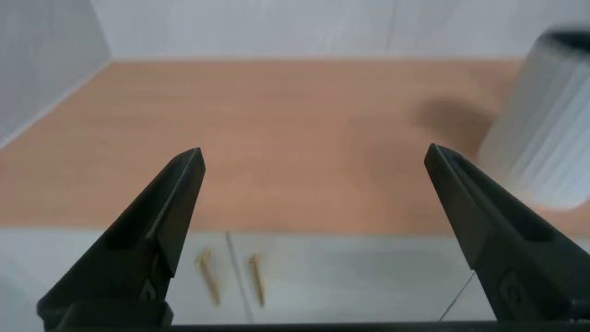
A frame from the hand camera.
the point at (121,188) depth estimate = 423 millimeters
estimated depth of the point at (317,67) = 764 millimeters
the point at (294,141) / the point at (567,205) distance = 395 millimeters
